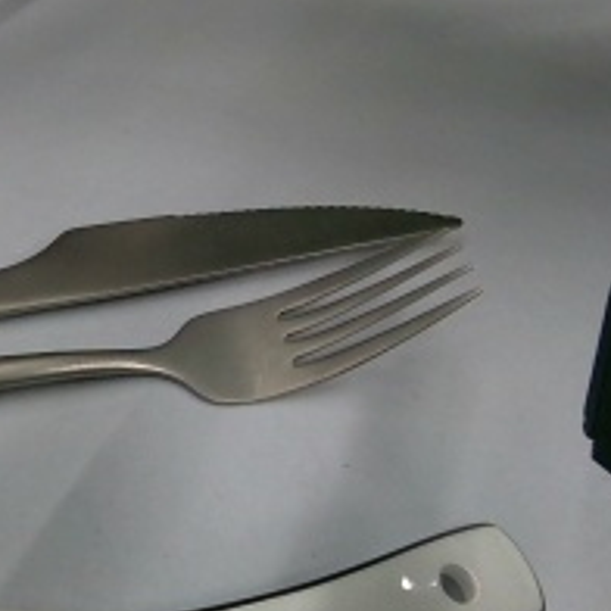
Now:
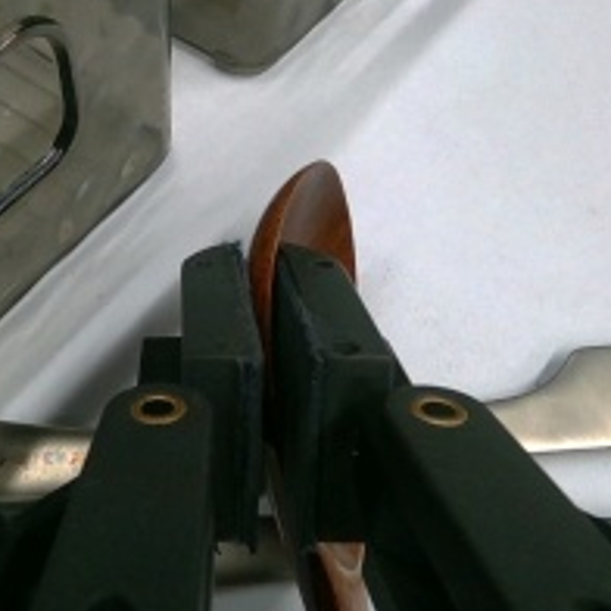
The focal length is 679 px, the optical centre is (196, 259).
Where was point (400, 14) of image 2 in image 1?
out of view
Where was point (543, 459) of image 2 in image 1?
[24, 316]
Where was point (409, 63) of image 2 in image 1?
out of view
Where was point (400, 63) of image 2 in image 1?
out of view
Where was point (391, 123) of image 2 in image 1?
out of view
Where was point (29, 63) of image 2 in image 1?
out of view
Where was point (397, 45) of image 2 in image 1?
out of view
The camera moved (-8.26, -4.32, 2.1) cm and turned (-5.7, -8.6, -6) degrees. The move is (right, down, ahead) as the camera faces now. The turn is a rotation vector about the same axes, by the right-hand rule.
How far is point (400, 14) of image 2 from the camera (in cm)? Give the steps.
Same point in image 1: out of view, so can't triangulate
Depth by eye ≈ 20.0 cm
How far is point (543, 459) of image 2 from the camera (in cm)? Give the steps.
Same point in image 1: (24, 316)
Lens distortion: small
With the camera's turn undone = (24, 316) rotated by (5.7, 8.6, 6) degrees = (128, 235)
Parallax in x = 128 − 543 = -415 px
Pixels from centre = 128 − 196 = -68 px
Depth = (focal length × move right − pixels from centre × move ahead) / parallax = (679 × (-8.26) − (-68) × 2.1) / (-415) = (-5608.54 − (-142.8)) / (-415) = -5465.74 / (-415) = 13.2 cm
